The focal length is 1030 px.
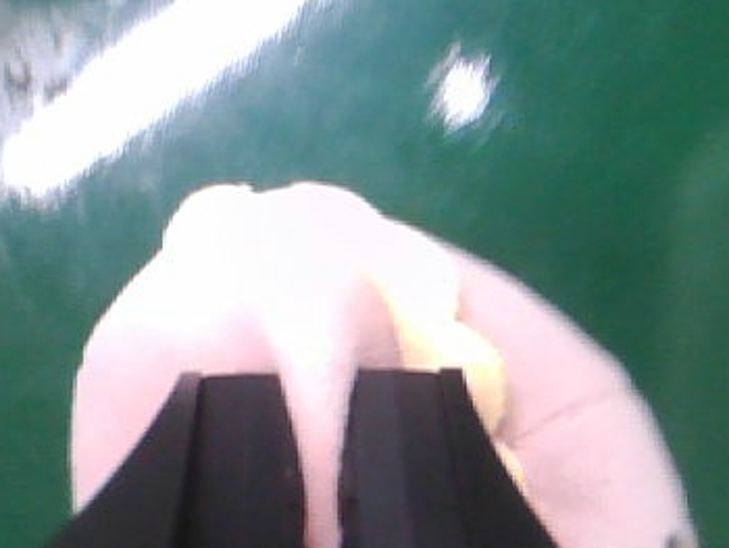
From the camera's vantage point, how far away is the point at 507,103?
0.655ft

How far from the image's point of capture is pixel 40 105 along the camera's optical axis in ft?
0.670

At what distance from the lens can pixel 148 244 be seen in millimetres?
197

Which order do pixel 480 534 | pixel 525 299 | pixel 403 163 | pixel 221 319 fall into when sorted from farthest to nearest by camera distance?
pixel 403 163
pixel 525 299
pixel 221 319
pixel 480 534

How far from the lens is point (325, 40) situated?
0.203 metres

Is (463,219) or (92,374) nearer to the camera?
(92,374)

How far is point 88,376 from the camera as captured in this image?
0.144m

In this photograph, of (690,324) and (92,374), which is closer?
(92,374)

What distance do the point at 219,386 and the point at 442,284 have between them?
49 millimetres

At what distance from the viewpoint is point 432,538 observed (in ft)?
0.288

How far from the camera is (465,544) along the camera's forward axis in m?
0.087

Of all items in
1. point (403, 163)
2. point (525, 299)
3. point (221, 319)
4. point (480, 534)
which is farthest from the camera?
point (403, 163)

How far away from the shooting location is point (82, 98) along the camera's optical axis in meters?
0.204

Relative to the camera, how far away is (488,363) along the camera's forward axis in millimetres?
155

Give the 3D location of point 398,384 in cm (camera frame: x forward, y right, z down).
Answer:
(11.0, 0.4, 1.2)

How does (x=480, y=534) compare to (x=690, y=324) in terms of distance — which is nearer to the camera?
(x=480, y=534)

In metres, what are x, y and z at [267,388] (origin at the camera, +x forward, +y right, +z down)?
(0.111, -0.010, 0.012)

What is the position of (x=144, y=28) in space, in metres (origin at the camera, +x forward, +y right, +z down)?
(0.206, -0.045, -0.050)

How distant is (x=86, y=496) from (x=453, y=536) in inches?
3.14

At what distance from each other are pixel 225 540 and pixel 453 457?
0.074 ft

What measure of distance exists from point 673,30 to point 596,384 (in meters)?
0.076

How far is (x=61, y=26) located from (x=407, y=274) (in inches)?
4.21

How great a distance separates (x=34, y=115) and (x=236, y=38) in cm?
4.4
